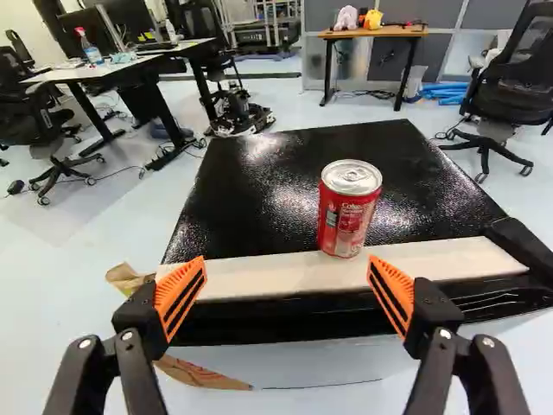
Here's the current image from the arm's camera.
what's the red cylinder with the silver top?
a soda can
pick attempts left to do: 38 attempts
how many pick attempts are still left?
38 attempts
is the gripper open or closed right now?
the gripper is open.
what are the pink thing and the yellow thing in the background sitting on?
a wooden-topped desk
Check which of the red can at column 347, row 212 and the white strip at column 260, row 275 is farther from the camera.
Between the red can at column 347, row 212 and the white strip at column 260, row 275, the one lying at greater depth is the white strip.
